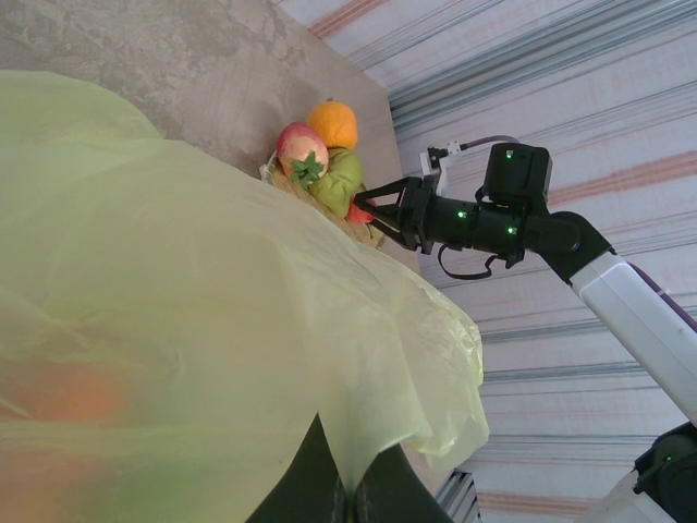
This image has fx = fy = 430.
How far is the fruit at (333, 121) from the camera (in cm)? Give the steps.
True span ≈ 6.3 cm
Endpoints: (319, 105), (355, 145)
Span in pixels = √((355 − 319)² + (145 − 105)²) = 54 px
Depth = focal length × true span ÷ span in pixels = 430 × 6.3 ÷ 54 = 50.2 cm
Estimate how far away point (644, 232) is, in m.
0.66
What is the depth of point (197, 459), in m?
0.25
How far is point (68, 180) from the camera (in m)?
0.25
